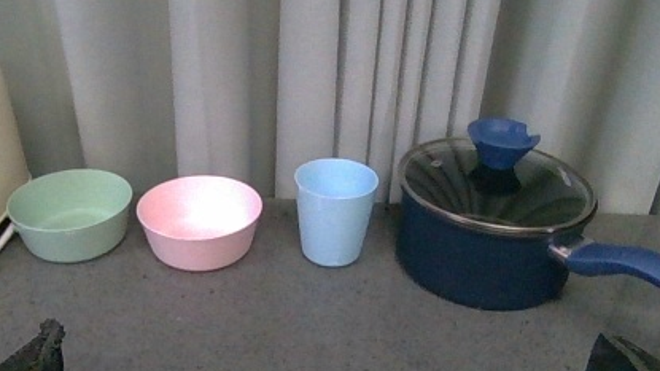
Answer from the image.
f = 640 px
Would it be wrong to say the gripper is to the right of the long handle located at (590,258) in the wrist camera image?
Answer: Yes.
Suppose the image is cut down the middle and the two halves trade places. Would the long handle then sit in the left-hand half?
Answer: Yes.
